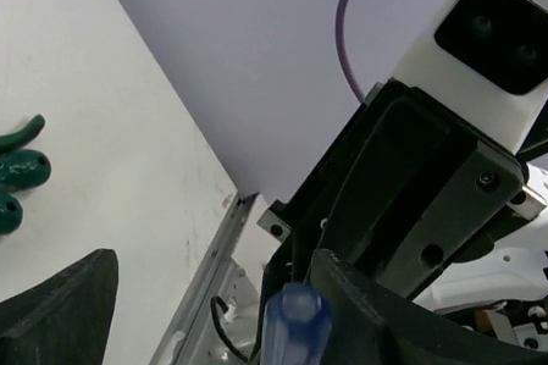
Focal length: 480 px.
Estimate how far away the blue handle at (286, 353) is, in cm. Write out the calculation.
Physical size ≈ 1.6 cm
Edge pixels: (261, 350), (321, 359)
Size in pixels = √((321 - 261)² + (359 - 350)²) = 61 px
Distance = focal length × physical size / size in pixels = 480 × 1.6 / 61 = 12.6 cm
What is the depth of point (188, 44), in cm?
71.6
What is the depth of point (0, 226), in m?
0.338
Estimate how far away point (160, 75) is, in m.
0.686
